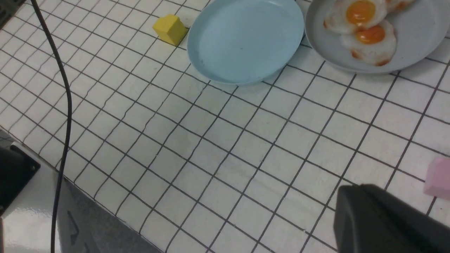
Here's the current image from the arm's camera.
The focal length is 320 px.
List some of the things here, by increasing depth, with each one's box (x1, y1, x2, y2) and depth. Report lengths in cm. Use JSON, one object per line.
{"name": "gray plate", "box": [305, 0, 450, 73], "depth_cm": 44.3}
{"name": "fried egg", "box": [340, 20, 397, 66], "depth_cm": 44.3}
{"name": "fried egg", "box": [323, 0, 387, 34], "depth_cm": 47.0}
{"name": "light blue plate", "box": [187, 0, 304, 85], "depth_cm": 51.4}
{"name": "yellow cube", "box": [153, 14, 187, 46], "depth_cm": 52.3}

